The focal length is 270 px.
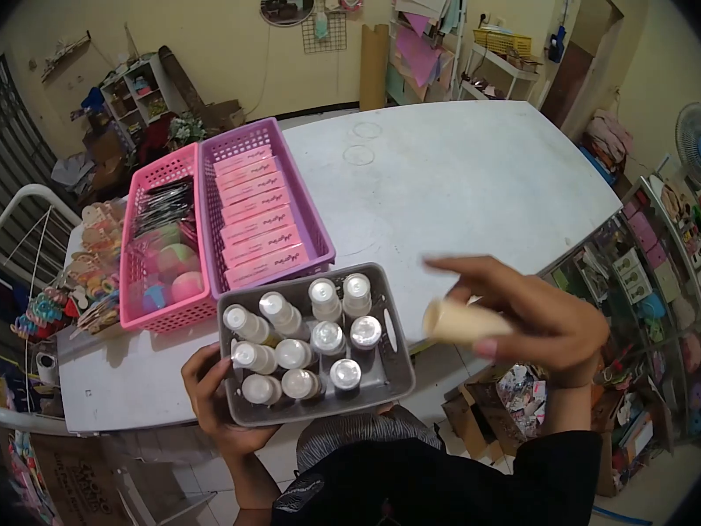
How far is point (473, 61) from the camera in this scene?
1.002 m

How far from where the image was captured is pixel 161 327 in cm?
23.7

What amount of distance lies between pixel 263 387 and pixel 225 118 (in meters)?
2.033

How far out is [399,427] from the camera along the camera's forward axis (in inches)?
16.79

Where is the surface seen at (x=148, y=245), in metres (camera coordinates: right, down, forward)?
(-0.236, -0.019, 0.250)

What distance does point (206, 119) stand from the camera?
154.9cm

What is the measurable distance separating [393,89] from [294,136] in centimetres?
186.2

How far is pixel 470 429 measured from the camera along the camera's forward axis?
795 millimetres

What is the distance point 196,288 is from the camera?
0.218 metres

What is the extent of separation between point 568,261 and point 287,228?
1.575m

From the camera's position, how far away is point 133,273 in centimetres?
24.0

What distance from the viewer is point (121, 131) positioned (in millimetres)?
1288

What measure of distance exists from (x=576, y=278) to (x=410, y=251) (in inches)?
60.17

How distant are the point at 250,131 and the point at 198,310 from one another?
0.827 feet

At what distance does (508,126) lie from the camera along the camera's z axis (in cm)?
45.0

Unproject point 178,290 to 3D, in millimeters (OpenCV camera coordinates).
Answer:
(-169, 28, 225)

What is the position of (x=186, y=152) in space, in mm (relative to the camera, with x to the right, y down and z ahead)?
(-236, -158, 312)
